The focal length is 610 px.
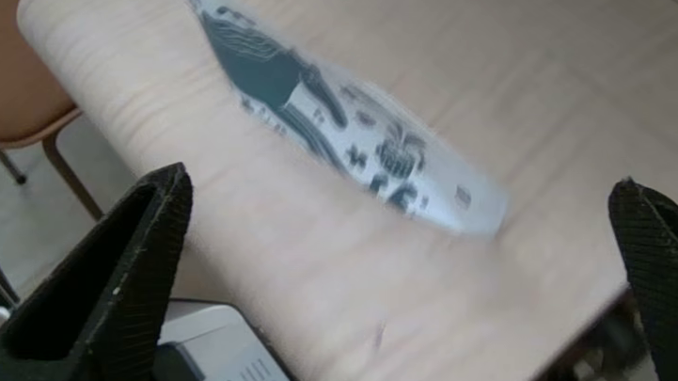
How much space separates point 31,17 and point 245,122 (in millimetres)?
223

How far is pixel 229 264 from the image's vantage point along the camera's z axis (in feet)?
1.171

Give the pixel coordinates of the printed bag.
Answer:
(311, 93)

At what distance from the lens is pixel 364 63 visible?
0.422m

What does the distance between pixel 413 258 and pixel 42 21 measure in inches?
14.00

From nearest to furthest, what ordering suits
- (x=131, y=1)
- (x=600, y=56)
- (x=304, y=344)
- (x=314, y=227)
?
(x=304, y=344) → (x=314, y=227) → (x=600, y=56) → (x=131, y=1)

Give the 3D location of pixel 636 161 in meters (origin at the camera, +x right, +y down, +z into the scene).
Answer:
(0.177, -0.017, 0.354)

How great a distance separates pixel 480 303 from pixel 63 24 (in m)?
0.378

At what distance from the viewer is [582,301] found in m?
0.314

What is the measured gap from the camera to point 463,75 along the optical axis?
406 millimetres

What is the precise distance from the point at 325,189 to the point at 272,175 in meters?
0.036

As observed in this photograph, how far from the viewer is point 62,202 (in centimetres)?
142.0

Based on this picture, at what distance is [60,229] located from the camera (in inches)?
54.52

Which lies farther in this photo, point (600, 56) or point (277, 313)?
point (600, 56)

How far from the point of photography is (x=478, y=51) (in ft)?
1.365

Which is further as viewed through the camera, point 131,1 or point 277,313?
point 131,1

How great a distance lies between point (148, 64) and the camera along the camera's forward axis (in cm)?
44.3

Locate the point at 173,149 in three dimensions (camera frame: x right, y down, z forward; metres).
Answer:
(-0.108, -0.027, 0.402)
